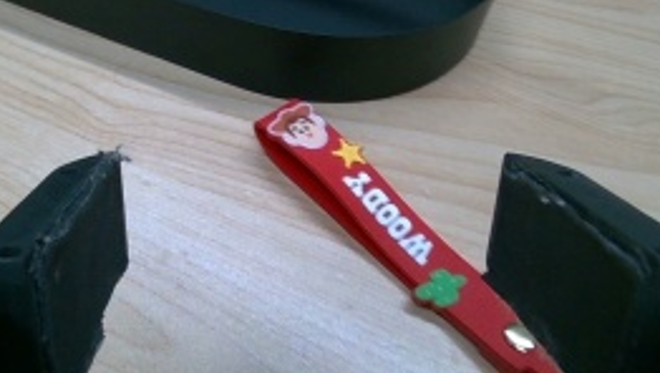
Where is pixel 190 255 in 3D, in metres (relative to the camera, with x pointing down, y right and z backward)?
(0.020, -0.040, -0.153)

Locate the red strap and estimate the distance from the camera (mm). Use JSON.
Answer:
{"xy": [391, 233], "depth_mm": 160}

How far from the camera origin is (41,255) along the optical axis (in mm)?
65

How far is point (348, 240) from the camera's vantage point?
165mm

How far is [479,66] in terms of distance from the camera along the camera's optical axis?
22.5 centimetres

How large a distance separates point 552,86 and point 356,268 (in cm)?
11.9

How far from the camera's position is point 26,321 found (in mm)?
64

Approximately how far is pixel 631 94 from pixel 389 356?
15.3cm

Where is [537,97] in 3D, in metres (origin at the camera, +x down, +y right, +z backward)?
(-0.034, 0.078, -0.218)

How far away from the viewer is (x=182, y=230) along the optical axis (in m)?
0.158

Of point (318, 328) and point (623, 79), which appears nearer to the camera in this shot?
point (318, 328)

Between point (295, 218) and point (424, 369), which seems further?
point (295, 218)

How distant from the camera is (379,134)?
19.4 cm

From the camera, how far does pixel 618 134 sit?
21.1cm

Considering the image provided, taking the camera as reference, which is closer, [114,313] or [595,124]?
[114,313]

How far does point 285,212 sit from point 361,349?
46mm

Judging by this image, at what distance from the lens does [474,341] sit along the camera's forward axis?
0.489 feet

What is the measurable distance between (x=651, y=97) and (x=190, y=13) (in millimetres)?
180
